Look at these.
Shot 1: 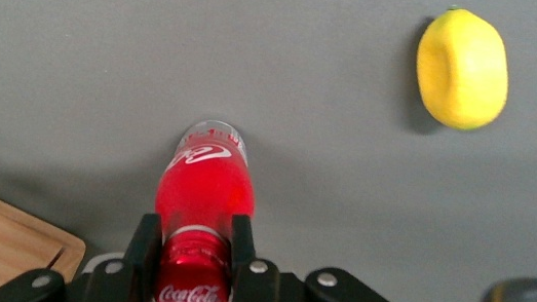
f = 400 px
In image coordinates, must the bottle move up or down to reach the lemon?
up
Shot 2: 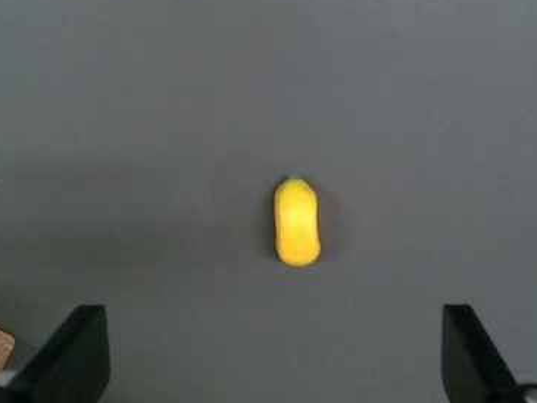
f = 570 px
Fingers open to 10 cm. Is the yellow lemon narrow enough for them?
yes
